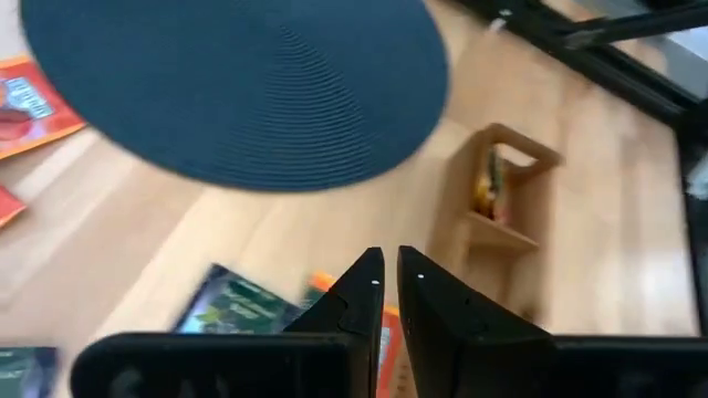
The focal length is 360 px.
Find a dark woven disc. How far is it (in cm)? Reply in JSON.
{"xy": [269, 94], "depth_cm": 30.9}
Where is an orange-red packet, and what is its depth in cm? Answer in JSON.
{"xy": [38, 117], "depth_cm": 24.1}
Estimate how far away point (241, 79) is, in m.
0.307
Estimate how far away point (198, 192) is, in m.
0.257
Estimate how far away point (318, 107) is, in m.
0.320
